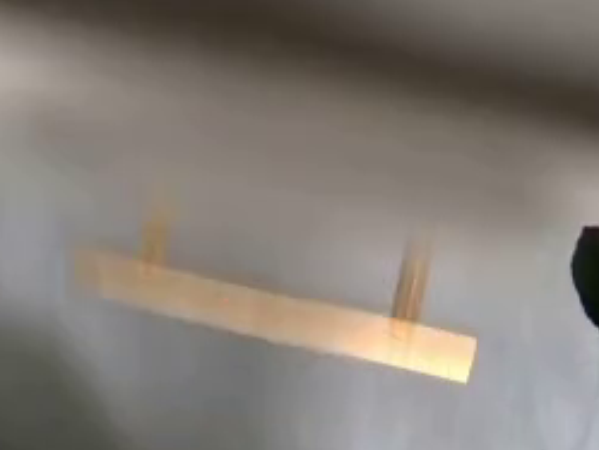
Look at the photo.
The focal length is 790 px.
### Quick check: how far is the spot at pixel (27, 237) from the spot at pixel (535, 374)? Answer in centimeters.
45.3 centimetres

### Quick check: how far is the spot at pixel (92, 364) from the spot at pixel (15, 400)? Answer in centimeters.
7.8 centimetres

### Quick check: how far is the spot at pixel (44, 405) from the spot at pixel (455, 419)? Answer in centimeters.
35.9 centimetres

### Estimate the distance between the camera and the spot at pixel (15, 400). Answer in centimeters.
67.2 centimetres

